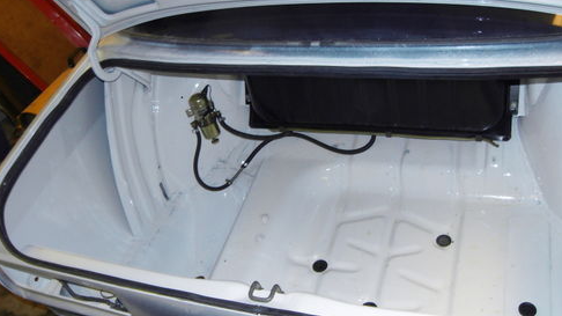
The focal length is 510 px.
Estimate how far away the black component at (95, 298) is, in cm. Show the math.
Edge pixels: (61, 290), (126, 307)
Real size ≈ 14.1 cm
Size in pixels = √((126 − 61)² + (307 − 290)²) = 67 px
Depth = focal length × real size ÷ size in pixels = 510 × 14.1 ÷ 67 = 107.3 cm
